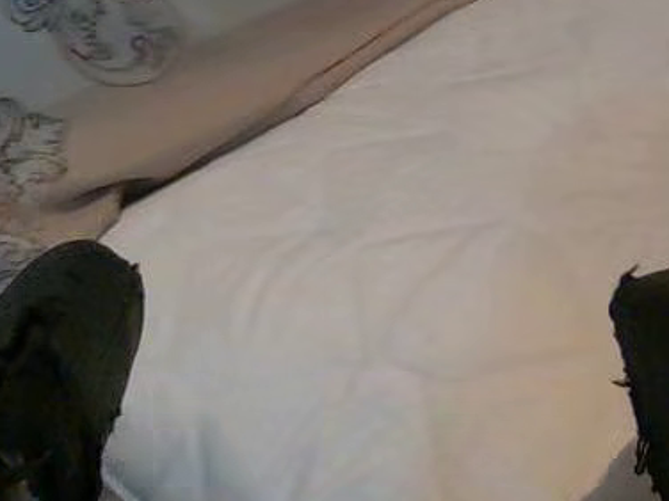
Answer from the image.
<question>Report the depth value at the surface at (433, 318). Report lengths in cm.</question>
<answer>39.3 centimetres</answer>
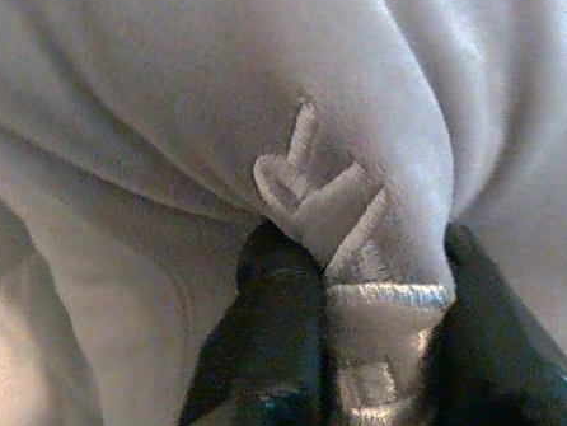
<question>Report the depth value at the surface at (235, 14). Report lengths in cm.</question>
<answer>6.7 centimetres</answer>
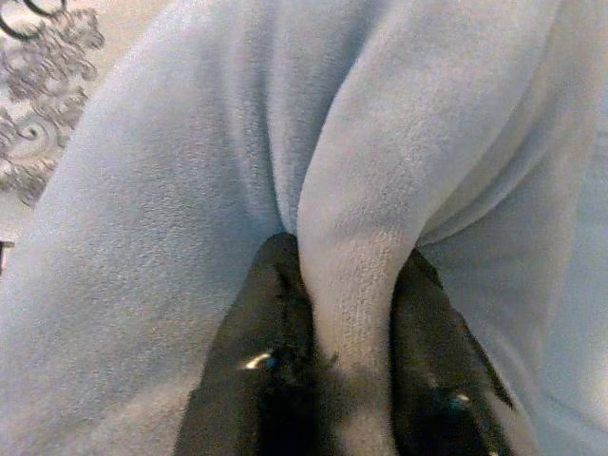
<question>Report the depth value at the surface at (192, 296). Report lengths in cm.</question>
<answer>8.9 centimetres</answer>
